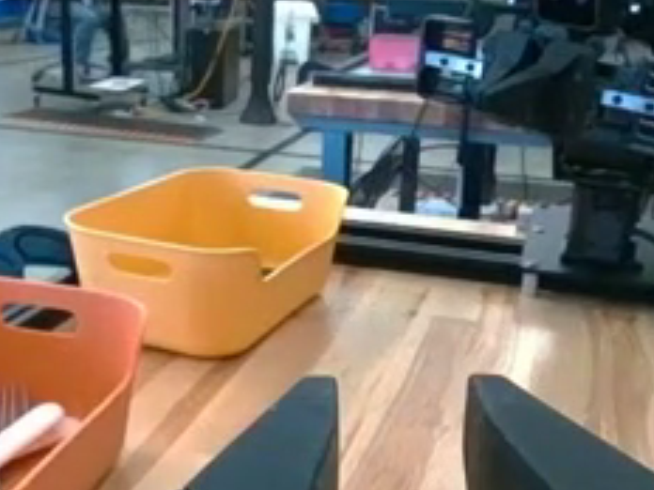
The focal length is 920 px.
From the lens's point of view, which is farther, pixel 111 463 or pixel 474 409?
pixel 111 463

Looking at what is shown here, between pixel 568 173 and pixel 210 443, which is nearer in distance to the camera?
pixel 210 443

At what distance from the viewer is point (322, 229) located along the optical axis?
71.8 centimetres

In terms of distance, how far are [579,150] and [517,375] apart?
0.688 feet

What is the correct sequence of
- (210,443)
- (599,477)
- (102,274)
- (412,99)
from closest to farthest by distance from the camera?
(599,477) → (210,443) → (102,274) → (412,99)

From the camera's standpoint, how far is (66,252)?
68.7cm

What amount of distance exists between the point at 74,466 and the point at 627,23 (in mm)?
481

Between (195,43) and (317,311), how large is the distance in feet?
17.721

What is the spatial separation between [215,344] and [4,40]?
6131mm

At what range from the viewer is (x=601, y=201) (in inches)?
28.48

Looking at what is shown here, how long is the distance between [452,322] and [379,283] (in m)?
0.094

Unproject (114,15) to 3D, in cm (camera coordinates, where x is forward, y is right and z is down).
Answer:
(578.2, -134.2, -144.6)

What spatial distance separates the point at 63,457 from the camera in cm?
38.3

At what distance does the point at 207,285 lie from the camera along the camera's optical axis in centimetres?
56.6

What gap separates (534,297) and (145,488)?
382 millimetres

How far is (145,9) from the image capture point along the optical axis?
607.7 cm

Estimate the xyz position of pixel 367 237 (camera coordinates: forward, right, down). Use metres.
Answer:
(0.803, 0.036, -0.006)

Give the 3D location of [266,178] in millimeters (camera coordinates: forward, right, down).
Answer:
(758, -50, -54)

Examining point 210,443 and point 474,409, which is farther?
point 210,443

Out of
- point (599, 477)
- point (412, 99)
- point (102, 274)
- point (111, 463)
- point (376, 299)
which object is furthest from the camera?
point (412, 99)

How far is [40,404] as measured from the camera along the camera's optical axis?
48.6cm

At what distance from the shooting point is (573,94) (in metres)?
0.558

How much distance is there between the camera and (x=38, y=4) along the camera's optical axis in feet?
19.644
